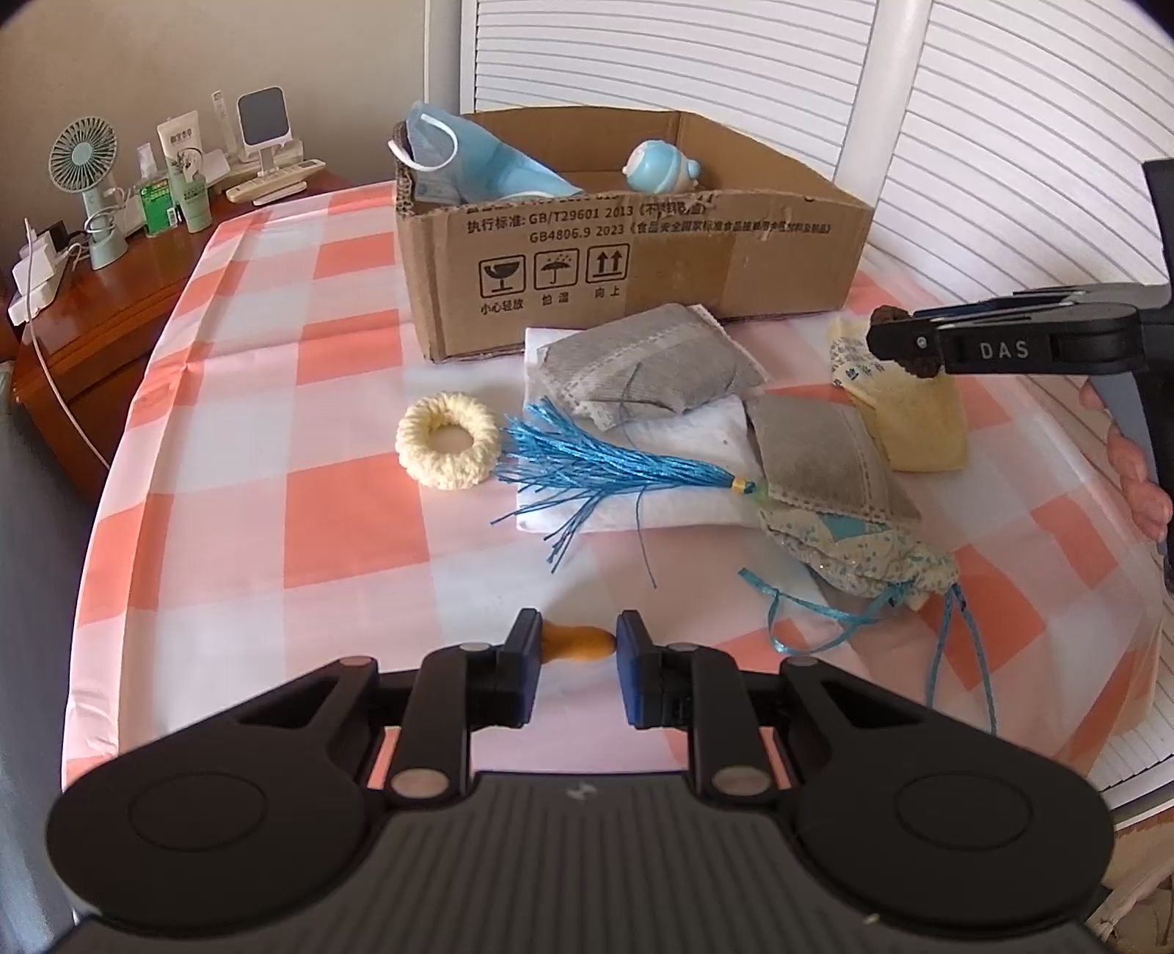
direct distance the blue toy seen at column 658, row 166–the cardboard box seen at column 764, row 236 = 15 cm
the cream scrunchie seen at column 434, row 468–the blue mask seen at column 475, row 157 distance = 22 cm
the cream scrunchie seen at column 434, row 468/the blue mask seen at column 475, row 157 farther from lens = The blue mask
